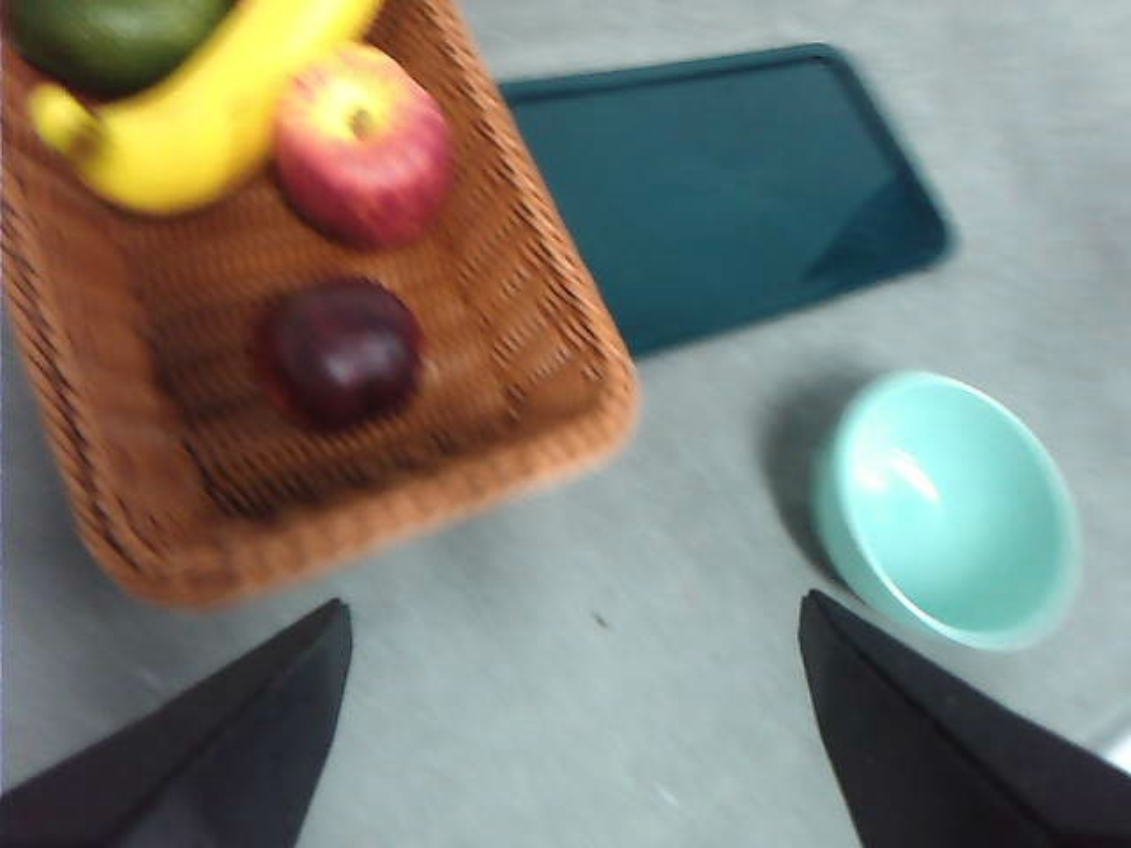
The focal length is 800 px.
### i need the depth for the dark flat tray
Answer in cm. Tell me briefly.
45 centimeters from the camera.

### Estimate how far the red apple near (361, 145) lies from the green fruit near (108, 34) in the physical scene. Answer in cm. Tell me briefly.
About 11 centimeters.

### Find the true width of the teal bowl. Answer in cm. Tell me briefly.
Maybe 13 centimeters.

### Measure the straight-line distance from the dark purple plum near (343, 350) to the brown wicker basket near (546, 334). Answer in cm. Tell me briefly.
About 9 centimeters.

### What gripper opening do I need for the dark purple plum in cm? Tell me briefly.
Best guess: 5 centimeters.

### please estimate depth for the banana
Answer in cm. Tell me briefly.
Depth: 31 centimeters.

